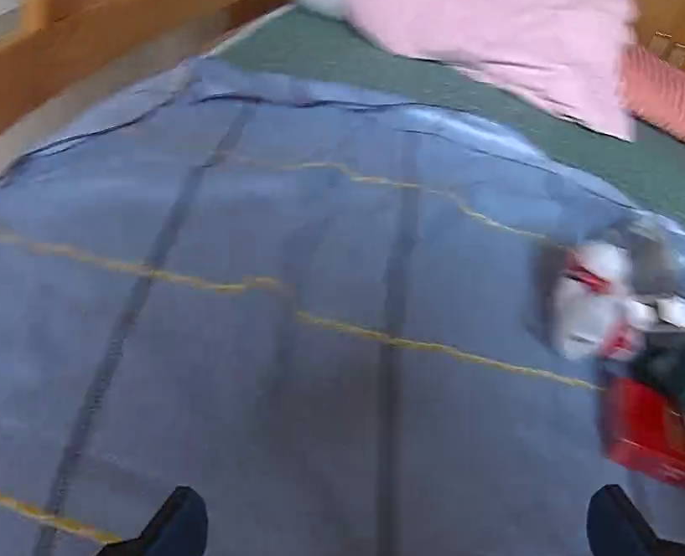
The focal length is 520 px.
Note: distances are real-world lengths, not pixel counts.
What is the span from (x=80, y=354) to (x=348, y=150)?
0.956 ft

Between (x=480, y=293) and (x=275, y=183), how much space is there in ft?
0.564

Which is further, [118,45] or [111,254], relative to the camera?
[118,45]

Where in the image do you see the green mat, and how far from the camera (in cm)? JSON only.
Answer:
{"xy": [668, 167], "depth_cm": 74.9}

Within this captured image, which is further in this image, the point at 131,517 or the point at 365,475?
the point at 365,475

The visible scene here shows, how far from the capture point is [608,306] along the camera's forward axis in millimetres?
314

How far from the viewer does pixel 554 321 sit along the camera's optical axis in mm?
318

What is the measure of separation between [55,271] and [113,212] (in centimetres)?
6.4

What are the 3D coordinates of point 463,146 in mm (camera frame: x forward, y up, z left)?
(524, 142, -124)

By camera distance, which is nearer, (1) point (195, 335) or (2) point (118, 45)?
(1) point (195, 335)

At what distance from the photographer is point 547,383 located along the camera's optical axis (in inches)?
11.97

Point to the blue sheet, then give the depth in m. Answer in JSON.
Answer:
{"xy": [248, 400], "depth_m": 0.248}

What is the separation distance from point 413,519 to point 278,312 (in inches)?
5.41

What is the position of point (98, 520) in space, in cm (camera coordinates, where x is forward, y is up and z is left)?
(18.5, -9.8, 10.8)

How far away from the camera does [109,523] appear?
185 mm

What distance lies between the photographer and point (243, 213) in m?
0.351

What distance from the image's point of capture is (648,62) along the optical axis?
0.849m

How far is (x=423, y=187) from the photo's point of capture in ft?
1.405

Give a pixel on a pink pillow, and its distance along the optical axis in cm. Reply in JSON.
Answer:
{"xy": [500, 7], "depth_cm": 70.9}

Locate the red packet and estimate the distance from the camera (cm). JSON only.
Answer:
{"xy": [659, 439], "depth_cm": 26.3}

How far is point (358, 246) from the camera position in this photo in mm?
355
